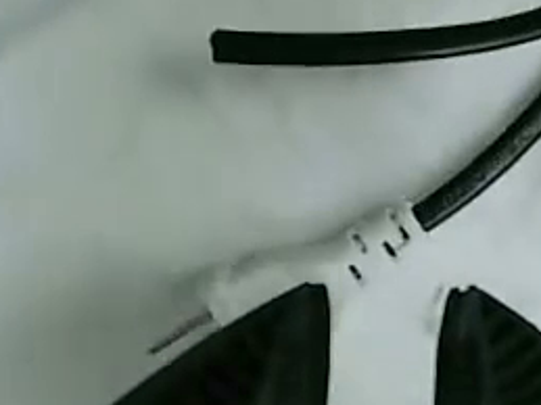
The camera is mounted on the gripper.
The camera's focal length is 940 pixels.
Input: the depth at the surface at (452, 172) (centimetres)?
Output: The surface at (452, 172) sits about 16.1 cm away.
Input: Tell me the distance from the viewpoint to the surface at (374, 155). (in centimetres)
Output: 16.4 cm.
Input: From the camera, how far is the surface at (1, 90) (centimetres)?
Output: Approximately 18.0 cm.
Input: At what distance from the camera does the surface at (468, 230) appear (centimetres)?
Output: Approximately 16.2 cm.
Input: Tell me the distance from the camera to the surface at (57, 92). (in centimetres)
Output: Its depth is about 17.7 cm.
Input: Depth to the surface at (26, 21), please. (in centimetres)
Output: 17.6 cm.
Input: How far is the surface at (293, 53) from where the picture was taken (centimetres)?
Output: 15.8 cm or so.
